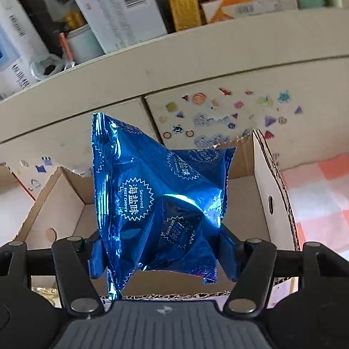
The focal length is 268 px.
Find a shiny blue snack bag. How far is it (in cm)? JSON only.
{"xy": [157, 200], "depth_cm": 12.0}
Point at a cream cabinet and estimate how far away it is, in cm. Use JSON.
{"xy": [207, 71], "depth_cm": 27.0}
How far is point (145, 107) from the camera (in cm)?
30.6
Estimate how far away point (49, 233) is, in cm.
31.7
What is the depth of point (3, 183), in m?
1.14
